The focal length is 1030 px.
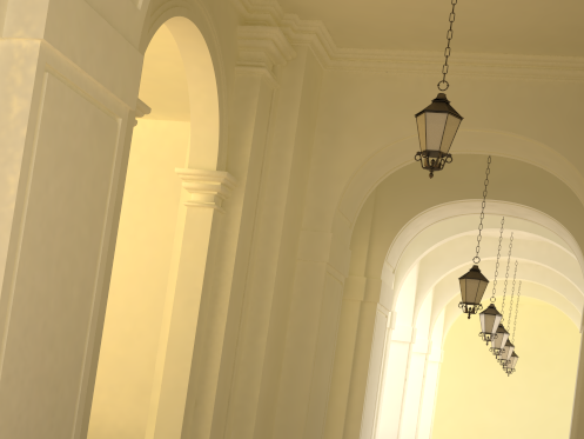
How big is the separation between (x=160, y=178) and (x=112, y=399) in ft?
14.5

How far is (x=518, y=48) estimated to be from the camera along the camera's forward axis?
14056 mm

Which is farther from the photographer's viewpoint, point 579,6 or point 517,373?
point 517,373

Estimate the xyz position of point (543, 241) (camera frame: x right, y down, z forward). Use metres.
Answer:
(6.55, 0.62, 27.27)

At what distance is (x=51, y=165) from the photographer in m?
6.67

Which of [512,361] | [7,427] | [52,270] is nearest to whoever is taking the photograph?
[7,427]

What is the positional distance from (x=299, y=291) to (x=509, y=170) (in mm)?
5924

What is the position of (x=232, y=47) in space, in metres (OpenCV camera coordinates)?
(-0.76, -2.14, 13.26)

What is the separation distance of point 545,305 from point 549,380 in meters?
2.86

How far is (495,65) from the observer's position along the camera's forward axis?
14.4m

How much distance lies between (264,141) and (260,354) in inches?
111

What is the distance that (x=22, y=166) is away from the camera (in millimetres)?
6334

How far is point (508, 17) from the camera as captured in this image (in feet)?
42.9

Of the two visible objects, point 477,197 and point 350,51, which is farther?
point 477,197

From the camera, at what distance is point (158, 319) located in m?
19.8

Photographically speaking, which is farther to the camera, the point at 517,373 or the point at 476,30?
the point at 517,373

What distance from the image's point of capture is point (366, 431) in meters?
19.0

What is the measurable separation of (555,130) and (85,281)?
8635 millimetres

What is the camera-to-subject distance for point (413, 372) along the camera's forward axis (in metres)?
31.1

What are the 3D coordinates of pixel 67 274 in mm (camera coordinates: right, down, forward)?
(-1540, 379, 6999)

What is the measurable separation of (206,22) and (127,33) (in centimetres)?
461

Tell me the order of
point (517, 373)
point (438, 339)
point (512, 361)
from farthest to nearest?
point (517, 373) → point (438, 339) → point (512, 361)

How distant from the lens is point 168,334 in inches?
497
